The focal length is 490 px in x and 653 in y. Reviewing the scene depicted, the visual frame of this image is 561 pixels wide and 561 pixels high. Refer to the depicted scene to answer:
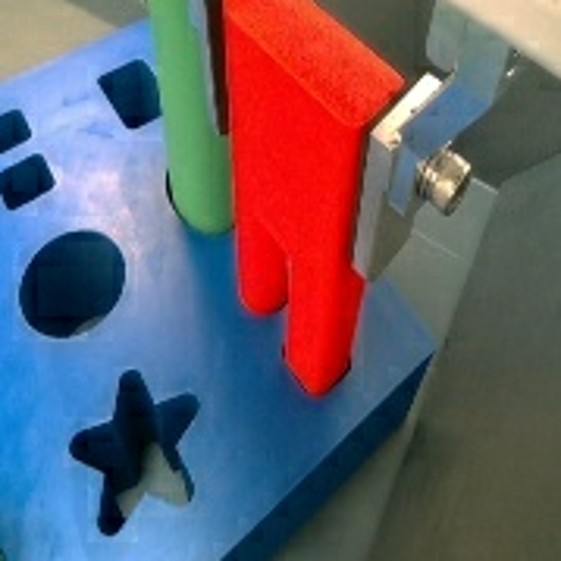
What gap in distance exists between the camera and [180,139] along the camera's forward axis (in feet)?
0.643

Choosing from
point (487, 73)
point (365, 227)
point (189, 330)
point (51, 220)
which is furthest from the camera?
point (51, 220)

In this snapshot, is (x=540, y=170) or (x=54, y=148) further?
(x=540, y=170)

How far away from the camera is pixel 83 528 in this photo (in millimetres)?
161

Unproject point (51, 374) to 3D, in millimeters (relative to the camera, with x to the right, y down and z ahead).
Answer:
(-87, 27, 185)

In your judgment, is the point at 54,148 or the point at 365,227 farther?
the point at 54,148

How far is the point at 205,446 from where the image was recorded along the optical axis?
0.578 feet

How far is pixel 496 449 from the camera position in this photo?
0.197m

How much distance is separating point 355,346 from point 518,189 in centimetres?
16.8

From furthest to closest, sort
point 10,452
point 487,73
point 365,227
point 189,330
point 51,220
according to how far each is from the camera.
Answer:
point 51,220 → point 189,330 → point 10,452 → point 365,227 → point 487,73

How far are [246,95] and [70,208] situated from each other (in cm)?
13.0

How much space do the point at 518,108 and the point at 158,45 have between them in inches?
8.40

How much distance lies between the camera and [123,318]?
0.651ft

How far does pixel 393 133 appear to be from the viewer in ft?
0.332

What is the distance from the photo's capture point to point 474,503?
0.189 m

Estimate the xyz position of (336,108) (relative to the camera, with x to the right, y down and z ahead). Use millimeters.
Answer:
(12, -28, 105)

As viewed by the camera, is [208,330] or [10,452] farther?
[208,330]

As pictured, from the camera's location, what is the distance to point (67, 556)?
0.157m

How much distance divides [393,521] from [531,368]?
0.077 meters

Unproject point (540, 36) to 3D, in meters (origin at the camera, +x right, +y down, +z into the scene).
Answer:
(0.039, -0.027, 0.071)

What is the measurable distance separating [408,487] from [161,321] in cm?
12.1

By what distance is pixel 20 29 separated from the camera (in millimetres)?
370
